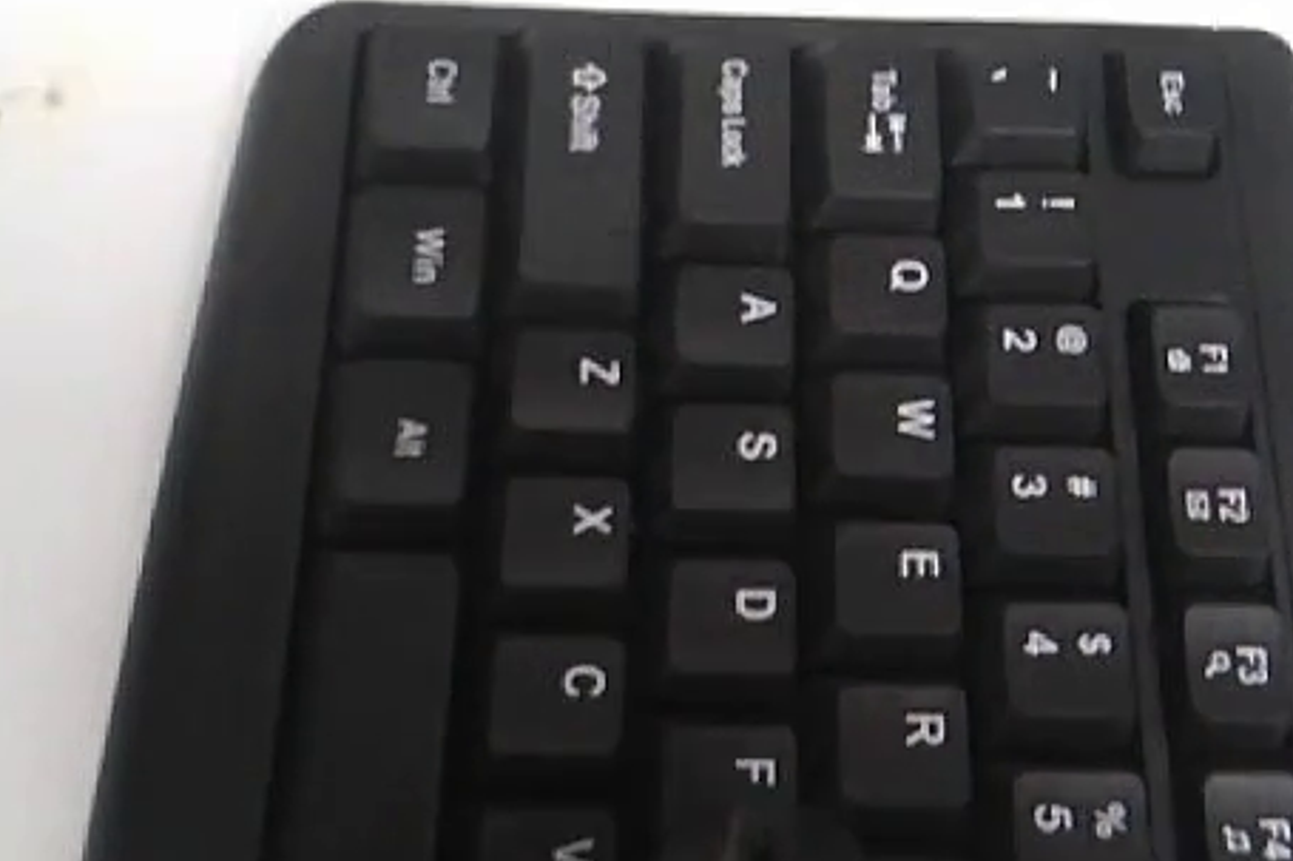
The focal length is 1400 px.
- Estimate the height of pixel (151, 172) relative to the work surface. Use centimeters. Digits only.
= 0.0
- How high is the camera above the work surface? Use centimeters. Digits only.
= 16.8
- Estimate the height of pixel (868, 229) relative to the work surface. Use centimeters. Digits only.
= 1.5
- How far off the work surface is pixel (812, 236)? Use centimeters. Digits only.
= 1.5
